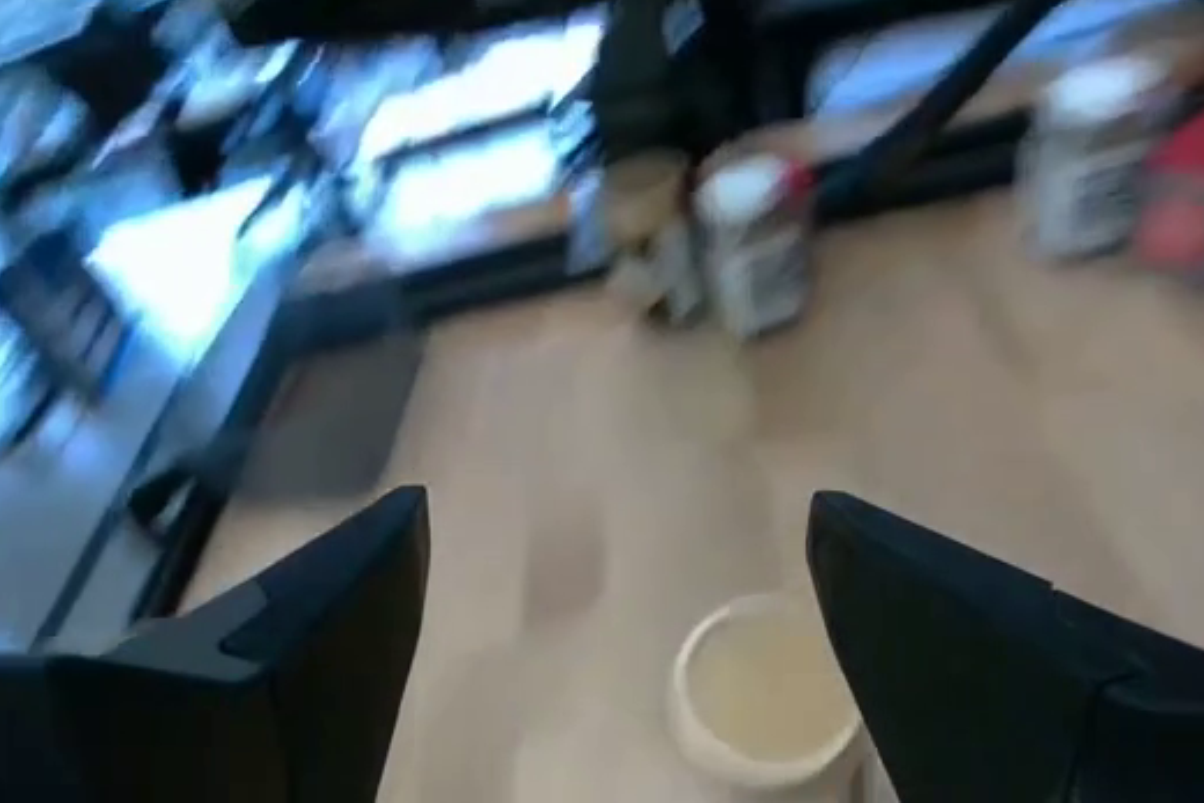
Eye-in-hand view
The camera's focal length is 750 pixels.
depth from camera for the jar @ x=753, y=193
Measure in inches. approx. 18 inches
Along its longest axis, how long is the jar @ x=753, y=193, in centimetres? approx. 11 centimetres
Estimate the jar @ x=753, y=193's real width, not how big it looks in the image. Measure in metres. approx. 0.06 metres
